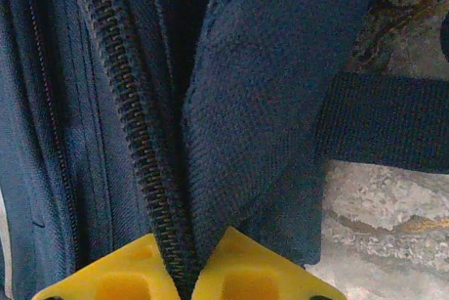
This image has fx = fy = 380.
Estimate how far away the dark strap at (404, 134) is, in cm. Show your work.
Physical size ≈ 2.5 cm
Opposite edges: (402, 167), (410, 78)
Apparent size = √((410 − 402)² + (167 − 78)²) = 89 px
Depth = focal length × physical size / apparent size = 380 × 2.5 / 89 = 10.7 cm
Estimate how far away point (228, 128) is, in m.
0.077
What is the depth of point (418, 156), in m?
0.102
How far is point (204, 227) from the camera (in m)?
0.077
